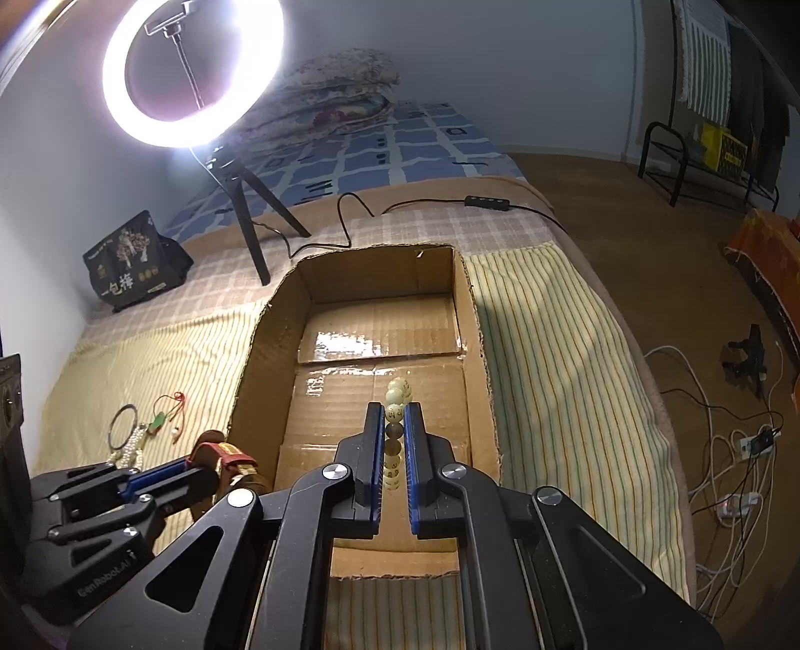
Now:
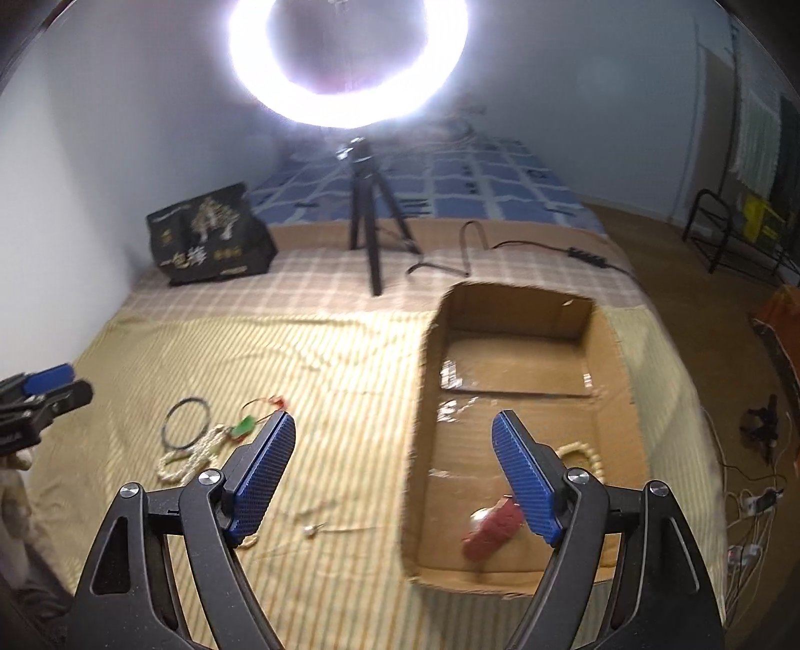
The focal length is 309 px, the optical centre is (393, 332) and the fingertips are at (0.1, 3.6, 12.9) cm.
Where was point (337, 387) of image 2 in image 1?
[220, 376]
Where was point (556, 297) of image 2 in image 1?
[408, 251]
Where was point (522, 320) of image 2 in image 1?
[381, 282]
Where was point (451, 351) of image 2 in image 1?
[310, 326]
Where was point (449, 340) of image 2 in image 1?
[310, 315]
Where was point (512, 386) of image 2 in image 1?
[371, 352]
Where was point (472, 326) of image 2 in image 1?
[334, 297]
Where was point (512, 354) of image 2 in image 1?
[373, 319]
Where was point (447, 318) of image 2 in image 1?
[305, 294]
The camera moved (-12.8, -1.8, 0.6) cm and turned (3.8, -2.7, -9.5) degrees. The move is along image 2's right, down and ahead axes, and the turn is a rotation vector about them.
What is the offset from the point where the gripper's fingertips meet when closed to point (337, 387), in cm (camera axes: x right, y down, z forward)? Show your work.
In image 1: (220, 376)
Lens distortion: too large to triangulate
Depth by eye: about 30.0 cm
Right of the camera: about -5.5 cm
Down from the camera: about 5.5 cm
Offset = (right, down, depth) - fingertips = (-5.5, 5.5, 30.0) - (0.1, 3.6, 12.9) = (-5.6, 1.9, 17.1) cm
Would closing now pinch that exact spot? no
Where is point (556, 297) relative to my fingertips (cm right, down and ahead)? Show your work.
In image 1: (408, 251)
Lens distortion: too large to triangulate
Depth by eye: about 28.0 cm
Right of the camera: about 16.5 cm
Down from the camera: about -3.5 cm
Offset = (right, down, depth) - fingertips = (16.5, -3.5, 28.0) - (0.1, 3.6, 12.9) = (16.4, -7.1, 15.1) cm
Would closing now pinch that exact spot? no
